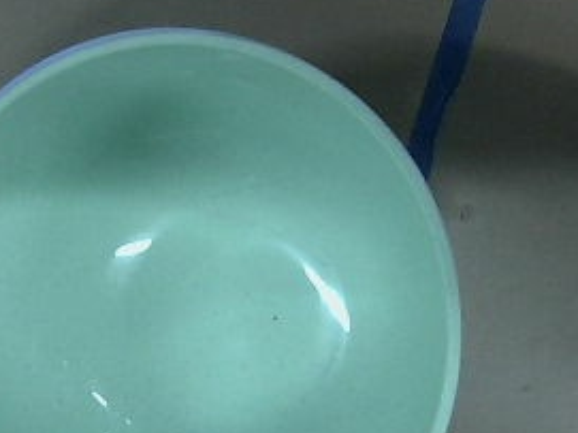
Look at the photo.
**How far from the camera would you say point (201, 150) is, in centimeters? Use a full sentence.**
From the lens, point (201, 150) is about 32.1 cm away.

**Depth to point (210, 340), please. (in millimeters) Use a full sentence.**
The distance between the lens and point (210, 340) is 335 mm.

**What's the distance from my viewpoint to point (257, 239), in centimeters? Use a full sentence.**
The estimated depth of point (257, 239) from the camera is 33.0 cm.

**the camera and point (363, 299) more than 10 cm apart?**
Yes.

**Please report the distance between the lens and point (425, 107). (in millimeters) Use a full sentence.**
Measured from the camera, point (425, 107) is 322 mm away.

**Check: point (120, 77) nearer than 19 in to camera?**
Yes.

